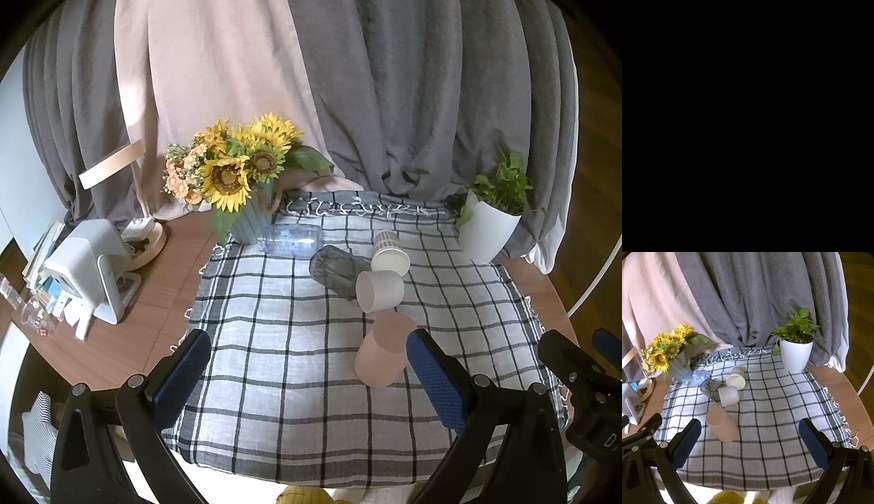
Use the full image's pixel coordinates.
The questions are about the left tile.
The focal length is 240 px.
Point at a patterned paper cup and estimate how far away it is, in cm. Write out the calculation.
Position in the image: (389, 252)
Endpoints: (372, 251), (408, 254)
Size in pixels = √((408 − 372)² + (254 − 251)²) = 36 px
Physical size ≈ 6.6 cm
Depth = focal length × physical size ÷ size in pixels = 240 × 6.6 ÷ 36 = 44.0 cm
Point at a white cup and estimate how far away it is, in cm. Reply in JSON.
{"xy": [379, 291], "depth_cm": 35.5}
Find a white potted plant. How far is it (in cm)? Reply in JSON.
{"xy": [486, 228], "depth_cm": 40.3}
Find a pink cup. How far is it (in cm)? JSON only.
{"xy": [383, 354], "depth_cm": 24.5}
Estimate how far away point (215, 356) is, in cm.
34.3
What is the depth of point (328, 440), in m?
0.251
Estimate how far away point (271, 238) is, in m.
0.493
